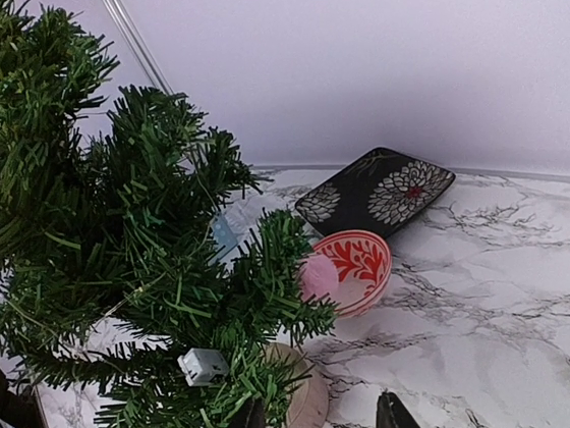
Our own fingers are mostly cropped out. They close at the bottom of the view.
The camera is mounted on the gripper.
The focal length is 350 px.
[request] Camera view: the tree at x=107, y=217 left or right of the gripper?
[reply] Left
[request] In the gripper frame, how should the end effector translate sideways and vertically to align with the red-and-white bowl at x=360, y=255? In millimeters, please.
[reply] Right 52 millimeters / down 114 millimeters
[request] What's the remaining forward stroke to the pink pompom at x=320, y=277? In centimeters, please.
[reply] 19.3 centimeters
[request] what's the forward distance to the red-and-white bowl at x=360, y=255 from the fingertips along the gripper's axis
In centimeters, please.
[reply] 29.9 centimeters
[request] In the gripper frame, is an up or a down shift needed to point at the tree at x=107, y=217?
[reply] Up
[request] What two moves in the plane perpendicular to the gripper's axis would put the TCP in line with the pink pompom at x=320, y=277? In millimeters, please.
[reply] Right 2 millimeters / down 77 millimeters
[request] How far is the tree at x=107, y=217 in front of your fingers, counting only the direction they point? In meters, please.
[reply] 0.078 meters
